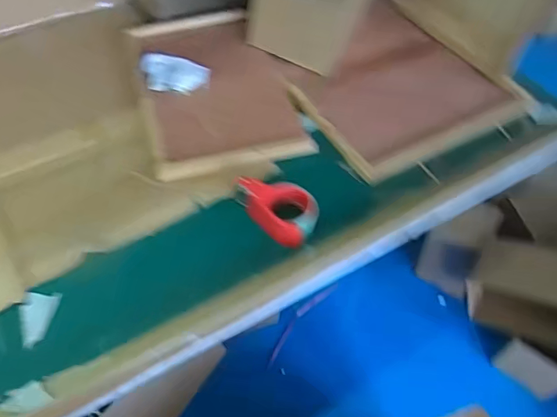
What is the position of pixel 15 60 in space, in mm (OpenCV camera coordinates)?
(-615, -347, 1063)

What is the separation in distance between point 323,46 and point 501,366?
3.645ft

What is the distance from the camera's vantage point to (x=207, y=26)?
1.064 meters

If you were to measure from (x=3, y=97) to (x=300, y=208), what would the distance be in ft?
2.425

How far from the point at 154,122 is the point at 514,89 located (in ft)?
2.387

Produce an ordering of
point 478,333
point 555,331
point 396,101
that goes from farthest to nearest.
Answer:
point 478,333 → point 555,331 → point 396,101

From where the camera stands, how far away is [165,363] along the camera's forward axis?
0.643 m

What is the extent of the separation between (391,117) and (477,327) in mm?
811

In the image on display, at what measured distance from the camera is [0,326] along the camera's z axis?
0.650 m

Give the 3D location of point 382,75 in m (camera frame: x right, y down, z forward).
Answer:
(0.263, -0.336, 1.148)

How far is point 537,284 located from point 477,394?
0.488m

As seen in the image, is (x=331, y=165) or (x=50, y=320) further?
(x=331, y=165)

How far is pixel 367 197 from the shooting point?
2.753 feet

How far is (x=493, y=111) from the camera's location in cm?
96.0

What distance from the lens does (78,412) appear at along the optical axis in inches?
23.58

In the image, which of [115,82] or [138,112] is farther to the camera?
[115,82]

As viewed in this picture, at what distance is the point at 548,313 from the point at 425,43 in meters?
0.827

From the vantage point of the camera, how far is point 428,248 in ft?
4.528

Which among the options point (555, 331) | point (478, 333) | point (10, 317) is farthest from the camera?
point (478, 333)

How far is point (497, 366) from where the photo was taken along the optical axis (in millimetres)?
1431

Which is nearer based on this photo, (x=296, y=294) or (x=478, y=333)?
(x=296, y=294)

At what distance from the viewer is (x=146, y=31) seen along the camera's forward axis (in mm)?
1054

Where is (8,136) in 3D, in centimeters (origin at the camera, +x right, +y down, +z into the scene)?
(-56.6, -15.1, 95.1)
